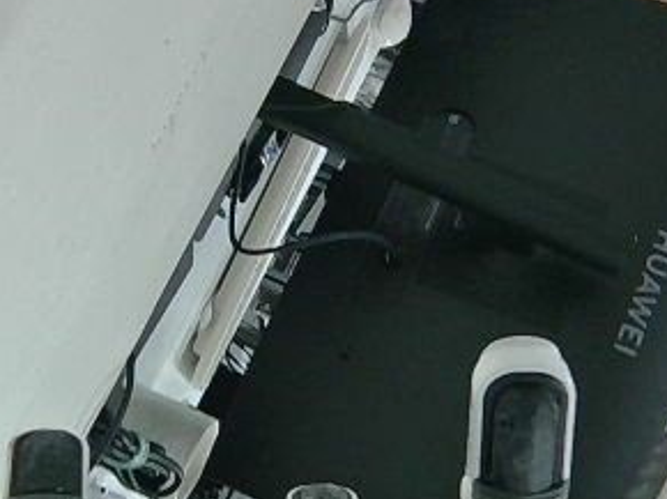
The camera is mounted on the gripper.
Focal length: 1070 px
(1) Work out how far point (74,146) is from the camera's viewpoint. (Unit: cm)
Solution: 37.5
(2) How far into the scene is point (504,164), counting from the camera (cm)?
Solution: 78.2
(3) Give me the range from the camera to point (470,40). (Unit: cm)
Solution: 81.8
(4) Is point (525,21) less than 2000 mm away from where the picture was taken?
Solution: Yes
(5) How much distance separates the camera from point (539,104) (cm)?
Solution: 80.6
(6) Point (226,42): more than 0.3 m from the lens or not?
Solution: Yes
